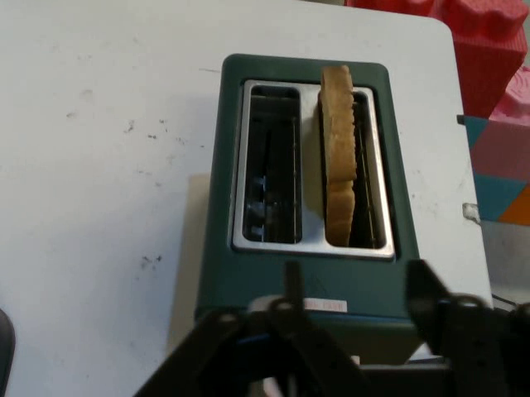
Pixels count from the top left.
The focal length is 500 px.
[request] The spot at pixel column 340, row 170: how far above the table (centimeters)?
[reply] 19.3
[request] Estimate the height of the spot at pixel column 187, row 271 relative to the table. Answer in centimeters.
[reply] 0.0
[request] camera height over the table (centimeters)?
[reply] 40.1
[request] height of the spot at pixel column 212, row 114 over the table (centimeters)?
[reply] 0.0
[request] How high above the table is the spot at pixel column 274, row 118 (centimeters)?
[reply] 12.8
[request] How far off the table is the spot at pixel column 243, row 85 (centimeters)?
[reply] 15.6
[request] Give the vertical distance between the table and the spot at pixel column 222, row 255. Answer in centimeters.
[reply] 16.3
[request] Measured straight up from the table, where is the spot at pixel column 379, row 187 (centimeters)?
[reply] 15.9
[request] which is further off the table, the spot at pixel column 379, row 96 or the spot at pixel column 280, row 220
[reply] spot at pixel column 379, row 96
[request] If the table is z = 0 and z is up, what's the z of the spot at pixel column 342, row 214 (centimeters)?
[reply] 16.6
